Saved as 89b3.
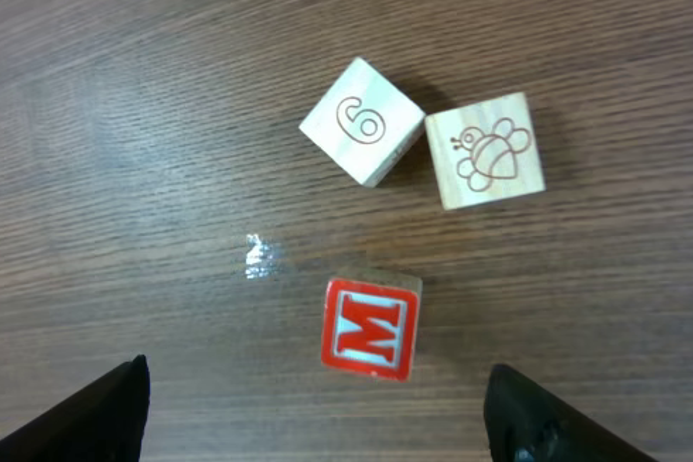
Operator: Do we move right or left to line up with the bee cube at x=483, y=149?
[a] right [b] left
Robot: [a] right
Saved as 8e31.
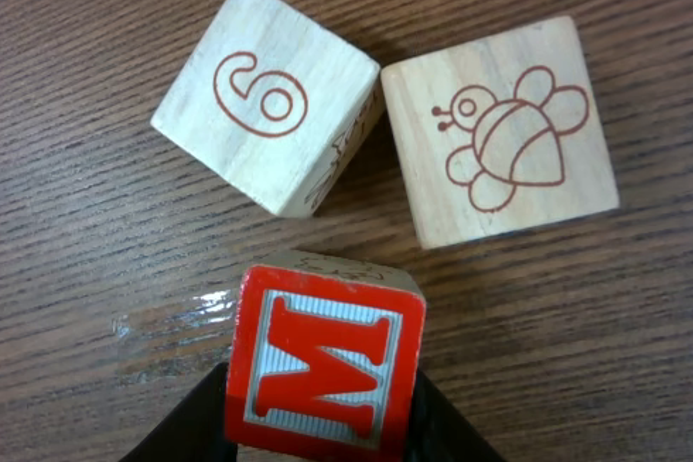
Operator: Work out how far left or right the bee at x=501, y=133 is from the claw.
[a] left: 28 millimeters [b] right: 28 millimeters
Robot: [b] right: 28 millimeters
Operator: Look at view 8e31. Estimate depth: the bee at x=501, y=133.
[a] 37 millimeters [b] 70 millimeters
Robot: [b] 70 millimeters
